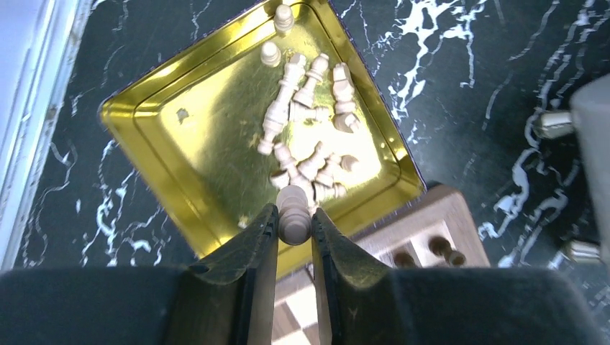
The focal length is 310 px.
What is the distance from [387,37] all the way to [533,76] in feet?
0.44

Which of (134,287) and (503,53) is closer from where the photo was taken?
(134,287)

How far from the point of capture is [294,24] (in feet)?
0.80

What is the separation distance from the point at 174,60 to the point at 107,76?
0.268 feet

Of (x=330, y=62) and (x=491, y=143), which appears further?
(x=491, y=143)

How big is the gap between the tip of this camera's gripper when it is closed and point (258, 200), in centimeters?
12.1

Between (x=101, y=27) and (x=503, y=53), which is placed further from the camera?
(x=503, y=53)

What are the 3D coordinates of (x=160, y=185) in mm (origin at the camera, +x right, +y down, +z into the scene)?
(-100, 7, 223)

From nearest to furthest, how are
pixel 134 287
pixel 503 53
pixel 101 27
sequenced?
pixel 134 287, pixel 101 27, pixel 503 53

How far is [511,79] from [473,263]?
0.532 feet

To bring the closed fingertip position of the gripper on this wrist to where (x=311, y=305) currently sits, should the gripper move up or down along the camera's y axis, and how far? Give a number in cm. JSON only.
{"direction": "down", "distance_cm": 9.4}

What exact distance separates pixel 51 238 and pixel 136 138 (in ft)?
0.43

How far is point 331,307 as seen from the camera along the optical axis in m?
0.06

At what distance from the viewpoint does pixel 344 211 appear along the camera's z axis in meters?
0.27

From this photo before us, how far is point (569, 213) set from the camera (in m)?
0.29

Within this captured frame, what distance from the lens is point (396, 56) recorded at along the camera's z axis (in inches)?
10.10

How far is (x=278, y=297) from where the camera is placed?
0.26 metres

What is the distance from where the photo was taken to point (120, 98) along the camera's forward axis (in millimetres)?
208

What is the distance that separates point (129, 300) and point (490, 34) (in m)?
0.32

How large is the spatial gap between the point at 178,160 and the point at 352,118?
0.14m

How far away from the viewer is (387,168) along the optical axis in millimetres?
268

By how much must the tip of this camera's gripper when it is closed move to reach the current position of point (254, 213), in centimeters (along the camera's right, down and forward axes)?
(-3.7, 1.5, 11.9)

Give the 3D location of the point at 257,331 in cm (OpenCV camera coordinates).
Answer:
(-1.0, 3.7, 7.3)

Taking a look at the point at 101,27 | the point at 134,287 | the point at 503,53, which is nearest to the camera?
the point at 134,287

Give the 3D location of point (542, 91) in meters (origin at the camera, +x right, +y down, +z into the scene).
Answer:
(0.213, -0.074, 0.269)

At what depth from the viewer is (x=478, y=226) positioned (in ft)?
0.95

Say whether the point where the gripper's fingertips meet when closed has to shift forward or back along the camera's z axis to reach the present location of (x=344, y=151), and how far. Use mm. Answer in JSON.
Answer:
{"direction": "forward", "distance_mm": 112}
